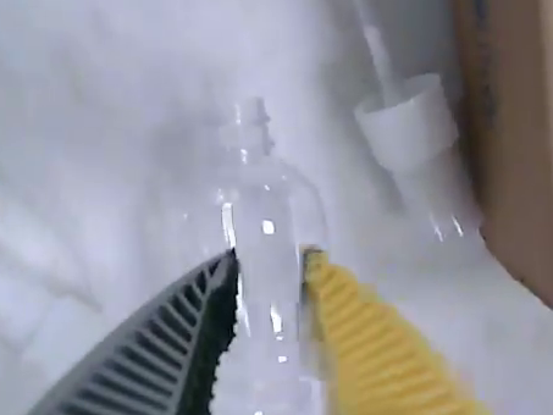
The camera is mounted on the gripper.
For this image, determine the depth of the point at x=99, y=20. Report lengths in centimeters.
Somewhere near 13.3 centimeters.
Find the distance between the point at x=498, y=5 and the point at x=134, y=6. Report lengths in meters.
They're about 0.082 meters apart.
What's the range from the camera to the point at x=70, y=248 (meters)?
0.156 meters.
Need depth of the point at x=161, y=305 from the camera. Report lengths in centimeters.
The camera is 10.8 centimeters from the point at x=161, y=305.
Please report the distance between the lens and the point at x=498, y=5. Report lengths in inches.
It's 4.1 inches away.
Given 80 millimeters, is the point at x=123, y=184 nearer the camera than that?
nope
